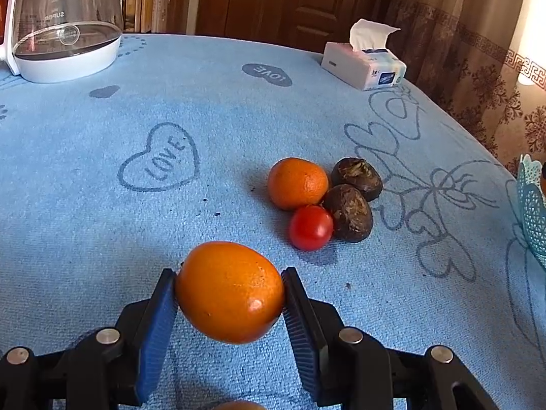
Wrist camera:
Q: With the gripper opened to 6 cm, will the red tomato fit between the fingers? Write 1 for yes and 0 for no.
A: 1
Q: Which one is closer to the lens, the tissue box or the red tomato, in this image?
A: red tomato
